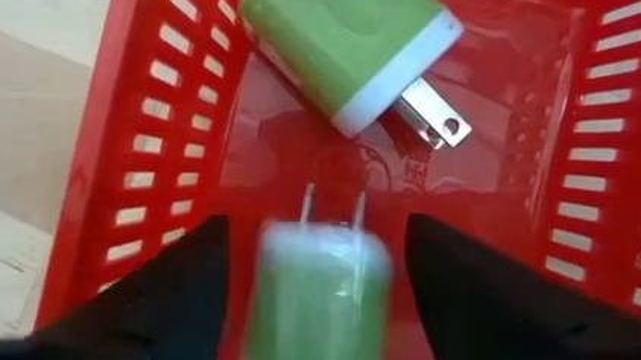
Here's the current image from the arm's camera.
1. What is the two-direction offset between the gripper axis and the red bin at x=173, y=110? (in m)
0.033 left, then 0.027 up
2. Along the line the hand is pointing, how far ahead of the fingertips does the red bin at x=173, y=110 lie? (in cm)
0.6
